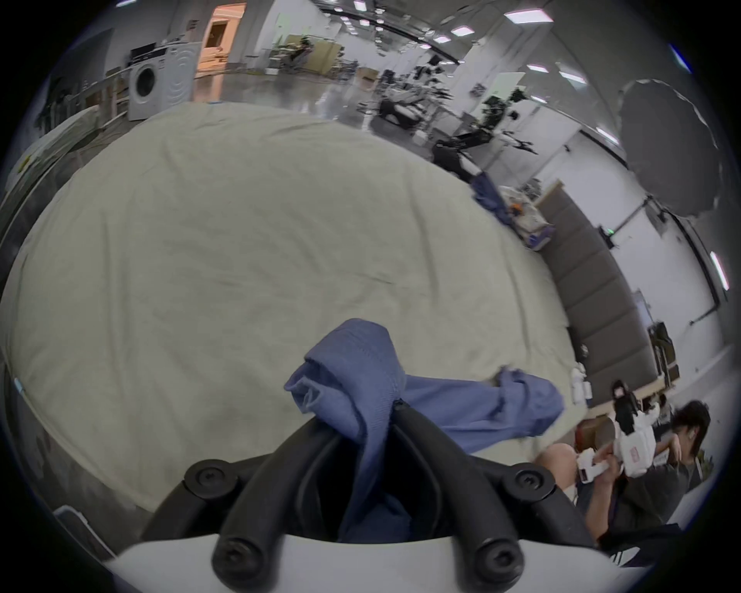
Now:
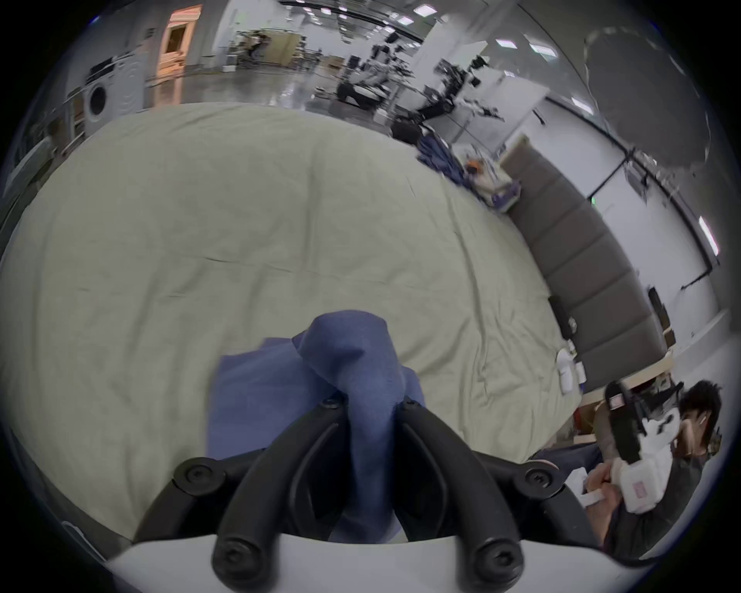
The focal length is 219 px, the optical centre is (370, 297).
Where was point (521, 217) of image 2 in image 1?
[550, 256]
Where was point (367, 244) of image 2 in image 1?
[462, 280]
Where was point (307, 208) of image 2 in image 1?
[422, 246]
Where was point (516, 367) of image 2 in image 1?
[545, 376]
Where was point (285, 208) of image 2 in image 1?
[409, 244]
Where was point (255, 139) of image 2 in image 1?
[359, 168]
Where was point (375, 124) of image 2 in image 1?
[415, 146]
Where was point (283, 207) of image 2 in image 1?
[407, 243]
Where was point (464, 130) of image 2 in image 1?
[497, 158]
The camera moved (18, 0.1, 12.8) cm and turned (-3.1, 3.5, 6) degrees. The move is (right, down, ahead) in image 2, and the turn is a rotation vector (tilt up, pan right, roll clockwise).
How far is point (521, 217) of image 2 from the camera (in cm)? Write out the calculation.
Match in image 1: (550, 256)
Lens distortion: too large to triangulate
Depth ≈ 78.5 cm
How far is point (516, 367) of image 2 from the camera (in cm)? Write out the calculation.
Match in image 1: (545, 376)
Lens distortion: too large to triangulate
Depth ≈ 36.8 cm
